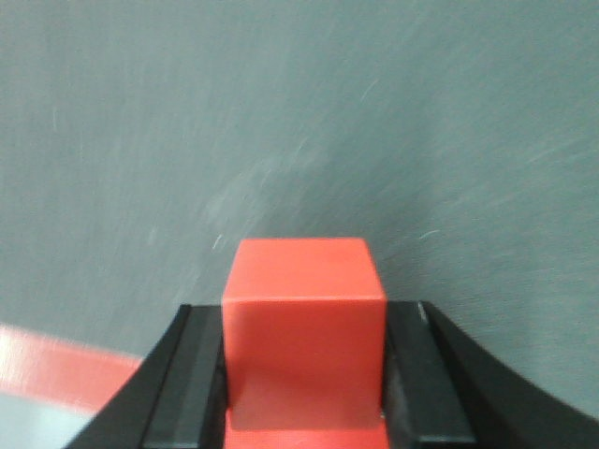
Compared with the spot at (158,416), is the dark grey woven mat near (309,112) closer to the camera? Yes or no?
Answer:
no
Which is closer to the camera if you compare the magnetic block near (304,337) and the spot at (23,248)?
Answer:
the magnetic block near (304,337)
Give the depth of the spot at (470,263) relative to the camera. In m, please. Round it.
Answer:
roughly 0.23 meters
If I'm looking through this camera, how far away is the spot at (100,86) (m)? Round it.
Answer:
roughly 0.31 meters
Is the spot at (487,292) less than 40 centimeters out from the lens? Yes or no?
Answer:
yes
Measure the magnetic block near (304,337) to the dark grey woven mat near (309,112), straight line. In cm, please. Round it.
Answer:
roughly 20 centimeters
